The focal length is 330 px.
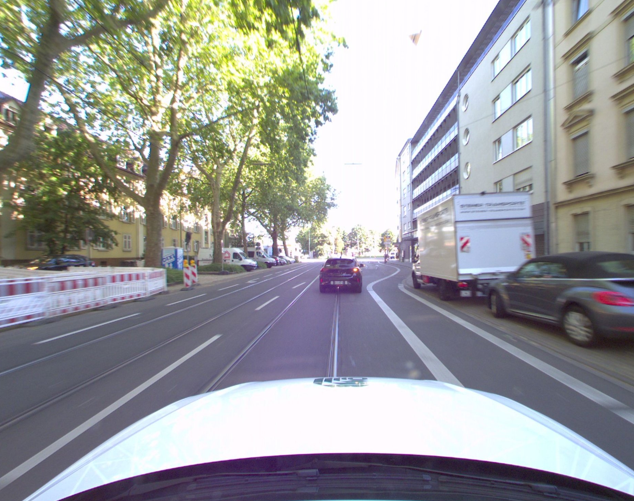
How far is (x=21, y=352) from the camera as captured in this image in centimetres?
581

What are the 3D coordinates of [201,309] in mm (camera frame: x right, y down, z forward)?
(-3281, 1682, 9773)

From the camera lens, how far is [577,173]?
14.1 metres

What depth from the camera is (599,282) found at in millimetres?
4857

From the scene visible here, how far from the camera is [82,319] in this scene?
29.3 feet

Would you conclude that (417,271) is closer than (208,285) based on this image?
Yes

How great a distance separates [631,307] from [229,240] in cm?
6582

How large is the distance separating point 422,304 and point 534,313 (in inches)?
148

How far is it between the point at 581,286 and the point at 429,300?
18.7 feet

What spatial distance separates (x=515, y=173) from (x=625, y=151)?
24.5 feet

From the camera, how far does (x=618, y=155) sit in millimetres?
11758

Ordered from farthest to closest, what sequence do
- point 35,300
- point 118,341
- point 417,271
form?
point 417,271
point 35,300
point 118,341

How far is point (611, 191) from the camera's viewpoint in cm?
1195

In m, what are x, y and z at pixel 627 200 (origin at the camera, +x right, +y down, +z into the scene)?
(11.29, -1.81, 11.36)

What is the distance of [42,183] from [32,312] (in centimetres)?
2372

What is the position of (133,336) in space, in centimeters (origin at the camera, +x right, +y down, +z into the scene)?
(-354, 166, 668)

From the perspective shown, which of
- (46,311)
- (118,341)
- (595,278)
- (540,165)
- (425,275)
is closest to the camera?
(595,278)

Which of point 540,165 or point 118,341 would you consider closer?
point 118,341

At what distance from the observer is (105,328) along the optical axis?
7.46 metres

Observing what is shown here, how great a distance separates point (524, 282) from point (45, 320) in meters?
11.1

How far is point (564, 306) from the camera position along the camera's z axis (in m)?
5.48

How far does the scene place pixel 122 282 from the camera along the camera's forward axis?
11.7m

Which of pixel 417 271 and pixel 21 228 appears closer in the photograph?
pixel 417 271
